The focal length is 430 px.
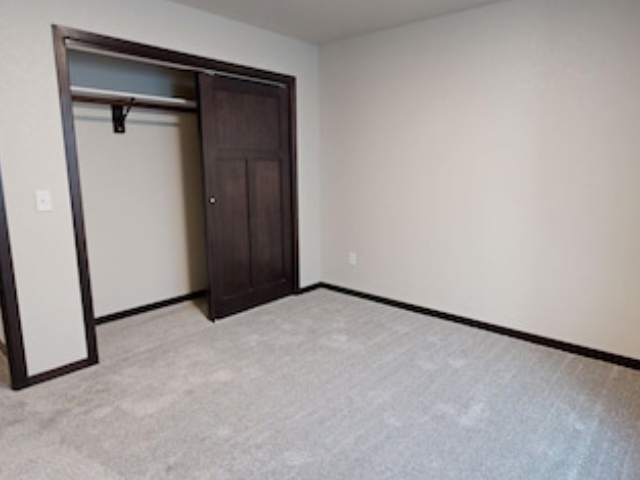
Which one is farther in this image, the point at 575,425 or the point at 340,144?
the point at 340,144

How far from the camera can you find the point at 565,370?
2546mm

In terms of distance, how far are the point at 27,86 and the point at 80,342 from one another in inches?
59.3

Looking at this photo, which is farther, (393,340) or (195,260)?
(195,260)

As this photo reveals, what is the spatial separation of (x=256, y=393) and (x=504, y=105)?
2.40 metres

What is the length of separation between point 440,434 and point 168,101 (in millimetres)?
2980

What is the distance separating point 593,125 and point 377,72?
67.4 inches

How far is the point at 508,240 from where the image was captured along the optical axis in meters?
2.96

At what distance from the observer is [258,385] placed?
2527 mm

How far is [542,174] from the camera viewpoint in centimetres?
271

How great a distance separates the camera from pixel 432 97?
10.4 ft

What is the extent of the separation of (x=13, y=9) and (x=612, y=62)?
3.29m

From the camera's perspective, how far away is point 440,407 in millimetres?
2239

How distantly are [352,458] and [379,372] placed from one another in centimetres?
77

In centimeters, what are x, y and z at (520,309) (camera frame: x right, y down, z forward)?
(144, 49, 298)

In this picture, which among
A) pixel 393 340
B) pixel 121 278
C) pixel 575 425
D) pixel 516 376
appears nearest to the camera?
pixel 575 425

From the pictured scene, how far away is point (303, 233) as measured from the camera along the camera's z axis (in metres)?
4.16

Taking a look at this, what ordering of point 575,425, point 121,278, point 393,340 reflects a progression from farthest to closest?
point 121,278 → point 393,340 → point 575,425

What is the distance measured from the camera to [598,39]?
7.80 ft

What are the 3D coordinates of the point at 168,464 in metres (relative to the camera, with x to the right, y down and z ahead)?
(-0.63, 0.95, 1.92)

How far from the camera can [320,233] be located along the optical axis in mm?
4294

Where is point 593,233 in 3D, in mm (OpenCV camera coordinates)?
(1717, -42, 2561)

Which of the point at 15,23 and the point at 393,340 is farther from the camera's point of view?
the point at 393,340
